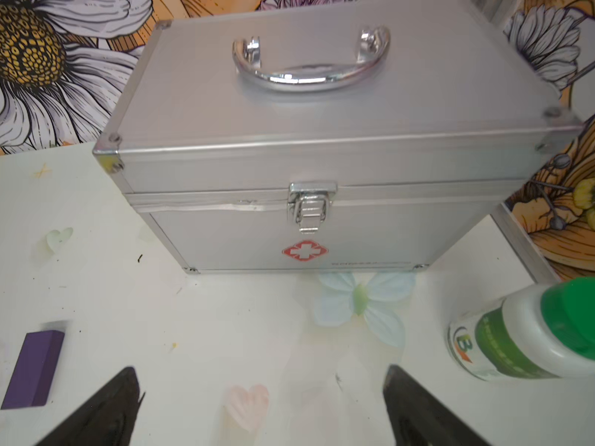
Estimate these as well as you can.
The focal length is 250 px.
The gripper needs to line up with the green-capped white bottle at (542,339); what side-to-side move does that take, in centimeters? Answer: 16.0 to the right
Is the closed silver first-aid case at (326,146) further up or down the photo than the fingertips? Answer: Up.
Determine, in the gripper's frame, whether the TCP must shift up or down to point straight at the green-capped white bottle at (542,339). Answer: down
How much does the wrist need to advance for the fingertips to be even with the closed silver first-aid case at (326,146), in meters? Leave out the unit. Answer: 0.084
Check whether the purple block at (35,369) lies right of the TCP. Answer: No.
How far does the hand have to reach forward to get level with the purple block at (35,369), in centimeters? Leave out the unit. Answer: 9.1
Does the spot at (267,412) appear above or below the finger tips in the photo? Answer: Below.
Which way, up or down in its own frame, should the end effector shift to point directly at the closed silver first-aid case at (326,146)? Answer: up
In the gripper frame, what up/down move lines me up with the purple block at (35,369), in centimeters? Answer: 12.5 down
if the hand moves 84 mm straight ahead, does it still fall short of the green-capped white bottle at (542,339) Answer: No.
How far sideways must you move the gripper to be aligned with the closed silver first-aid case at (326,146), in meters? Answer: 0.036 to the right
